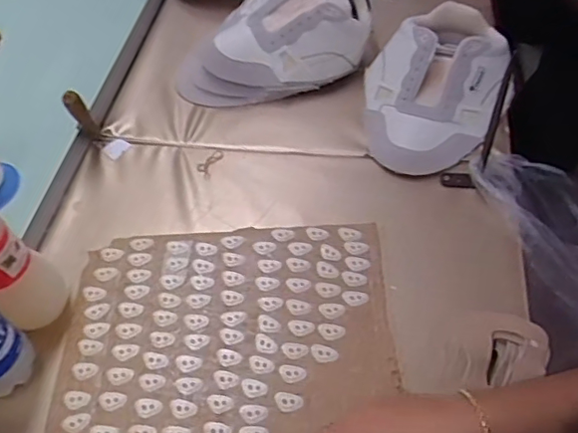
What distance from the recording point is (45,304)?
55.9 centimetres

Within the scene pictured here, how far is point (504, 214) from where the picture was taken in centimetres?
60.7

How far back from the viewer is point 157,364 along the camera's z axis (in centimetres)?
53.7

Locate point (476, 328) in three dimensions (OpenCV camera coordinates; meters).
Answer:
(0.177, 0.106, 0.523)

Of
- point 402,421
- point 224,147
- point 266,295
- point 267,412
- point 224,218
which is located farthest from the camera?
point 224,147

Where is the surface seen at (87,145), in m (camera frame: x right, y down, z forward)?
(-0.257, -0.090, 0.711)

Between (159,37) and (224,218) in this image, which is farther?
(159,37)

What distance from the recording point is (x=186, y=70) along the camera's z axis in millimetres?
791

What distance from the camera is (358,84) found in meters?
0.748

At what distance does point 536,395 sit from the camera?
0.401 m

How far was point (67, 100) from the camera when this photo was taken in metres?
0.642

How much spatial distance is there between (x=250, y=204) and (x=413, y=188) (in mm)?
193

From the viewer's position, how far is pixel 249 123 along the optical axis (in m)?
0.737

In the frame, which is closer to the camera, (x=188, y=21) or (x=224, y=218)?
(x=224, y=218)

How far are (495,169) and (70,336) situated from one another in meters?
0.501

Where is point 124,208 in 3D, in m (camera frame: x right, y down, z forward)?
(-0.193, -0.009, 0.653)

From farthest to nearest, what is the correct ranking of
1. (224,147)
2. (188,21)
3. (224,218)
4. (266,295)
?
(188,21), (224,147), (224,218), (266,295)

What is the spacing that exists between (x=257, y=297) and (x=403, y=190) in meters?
0.221

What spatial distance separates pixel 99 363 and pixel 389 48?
51.2cm

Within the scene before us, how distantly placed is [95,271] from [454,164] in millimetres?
427

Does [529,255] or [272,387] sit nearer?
[272,387]

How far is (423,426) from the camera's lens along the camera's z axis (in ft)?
1.313
